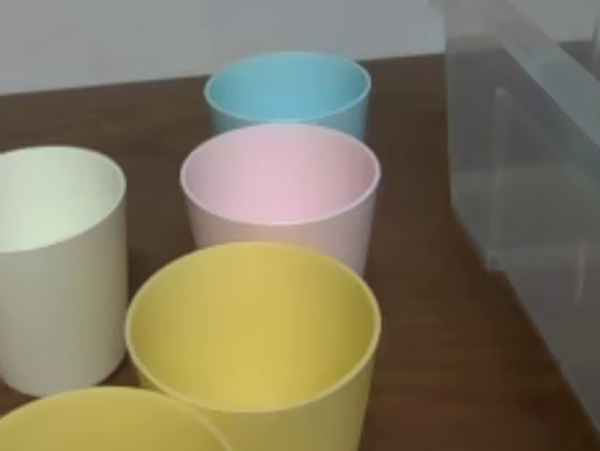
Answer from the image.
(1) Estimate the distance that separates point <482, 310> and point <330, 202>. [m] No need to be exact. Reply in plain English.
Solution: Taking depth into account, point <482, 310> and point <330, 202> are 0.09 m apart.
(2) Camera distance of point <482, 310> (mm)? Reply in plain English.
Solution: The z-distance from the camera to point <482, 310> is 381 mm.
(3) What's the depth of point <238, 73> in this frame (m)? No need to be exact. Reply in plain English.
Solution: In this image, the depth of point <238, 73> is roughly 0.41 m.
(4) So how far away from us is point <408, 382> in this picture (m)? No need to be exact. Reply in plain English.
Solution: Point <408, 382> has a depth from the camera of 0.35 m.
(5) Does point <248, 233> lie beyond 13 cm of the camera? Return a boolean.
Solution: True
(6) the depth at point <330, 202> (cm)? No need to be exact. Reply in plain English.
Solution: The distance between the lens and point <330, 202> is 35 cm.
